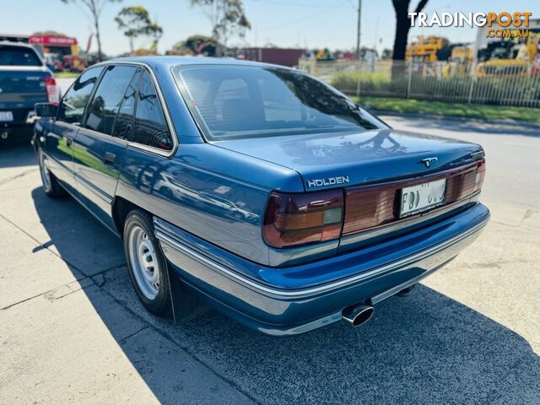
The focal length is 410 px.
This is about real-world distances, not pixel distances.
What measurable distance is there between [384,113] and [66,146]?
12.8 m

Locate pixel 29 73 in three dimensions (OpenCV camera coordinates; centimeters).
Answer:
(-426, -227, 720)

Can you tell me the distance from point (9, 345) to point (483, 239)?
3.88 meters

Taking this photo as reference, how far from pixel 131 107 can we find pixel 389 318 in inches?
86.9

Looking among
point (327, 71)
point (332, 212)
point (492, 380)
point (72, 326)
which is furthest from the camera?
point (327, 71)

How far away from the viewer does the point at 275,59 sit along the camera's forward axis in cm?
5950

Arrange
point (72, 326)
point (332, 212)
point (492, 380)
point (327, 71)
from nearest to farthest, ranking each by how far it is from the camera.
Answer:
point (332, 212), point (492, 380), point (72, 326), point (327, 71)

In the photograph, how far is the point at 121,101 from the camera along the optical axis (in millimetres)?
2887

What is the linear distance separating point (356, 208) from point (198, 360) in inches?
47.7

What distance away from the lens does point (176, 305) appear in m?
2.38

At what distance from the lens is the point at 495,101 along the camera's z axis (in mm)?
15781

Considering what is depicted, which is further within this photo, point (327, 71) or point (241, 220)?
point (327, 71)

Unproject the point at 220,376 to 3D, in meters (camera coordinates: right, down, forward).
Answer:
(-0.26, 0.91, 2.12)

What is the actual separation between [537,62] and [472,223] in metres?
15.8

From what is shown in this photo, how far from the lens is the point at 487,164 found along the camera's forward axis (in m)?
6.79

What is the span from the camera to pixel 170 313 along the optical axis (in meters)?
2.55

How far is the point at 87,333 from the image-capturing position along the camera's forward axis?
2471 mm

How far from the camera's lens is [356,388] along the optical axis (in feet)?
6.75

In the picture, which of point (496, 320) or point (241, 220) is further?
point (496, 320)

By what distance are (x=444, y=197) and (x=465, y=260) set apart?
1438 mm

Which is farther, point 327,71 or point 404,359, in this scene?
point 327,71

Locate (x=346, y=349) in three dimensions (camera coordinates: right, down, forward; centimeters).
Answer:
(44, 85, 236)

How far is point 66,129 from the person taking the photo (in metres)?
3.76
